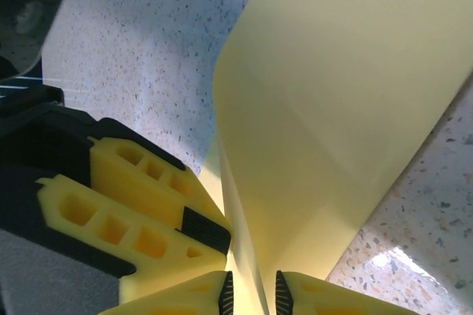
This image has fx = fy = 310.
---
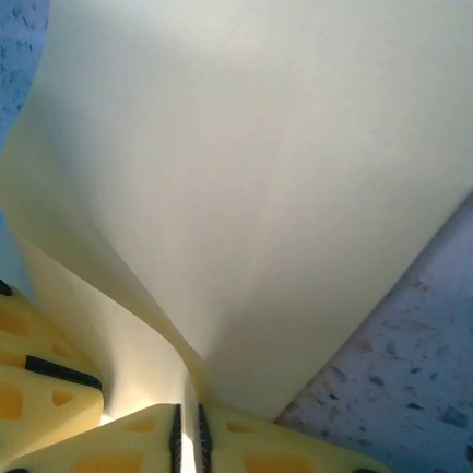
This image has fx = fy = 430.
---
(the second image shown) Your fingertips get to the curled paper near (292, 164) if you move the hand 0.6 inches right, 2.2 inches up and 0.1 inches forward.
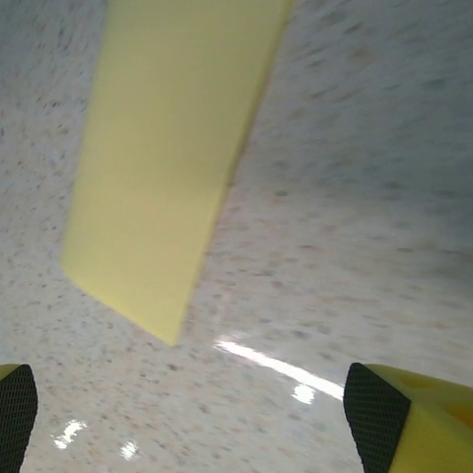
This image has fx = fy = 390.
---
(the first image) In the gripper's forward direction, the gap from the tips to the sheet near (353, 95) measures 1.7 inches.
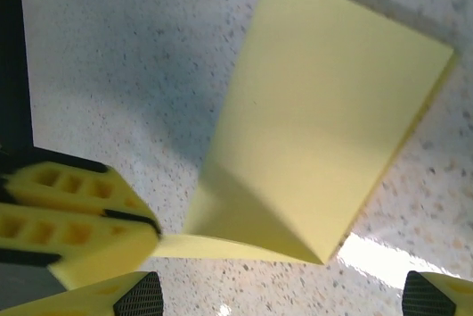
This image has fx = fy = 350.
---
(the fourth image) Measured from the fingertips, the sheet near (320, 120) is 2.9 inches away.
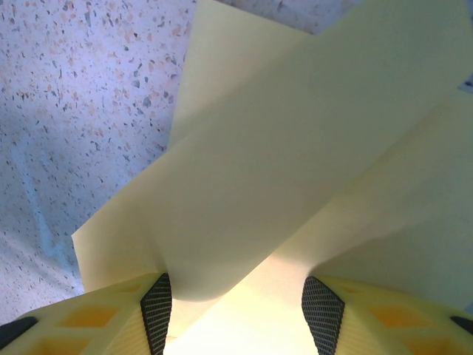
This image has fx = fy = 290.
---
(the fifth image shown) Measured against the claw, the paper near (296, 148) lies right.
